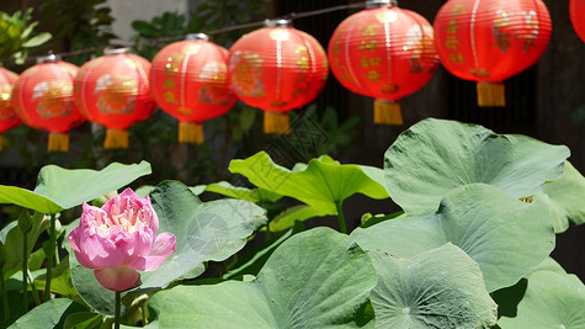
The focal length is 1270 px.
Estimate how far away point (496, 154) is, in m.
2.30
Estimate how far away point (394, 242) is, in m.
2.04
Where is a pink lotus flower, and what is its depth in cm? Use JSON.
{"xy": [121, 240], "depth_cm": 180.2}
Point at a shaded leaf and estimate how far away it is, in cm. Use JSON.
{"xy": [466, 163], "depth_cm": 229.7}
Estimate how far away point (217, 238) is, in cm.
205.6
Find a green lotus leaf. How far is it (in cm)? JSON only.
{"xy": [473, 231], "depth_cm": 206.3}
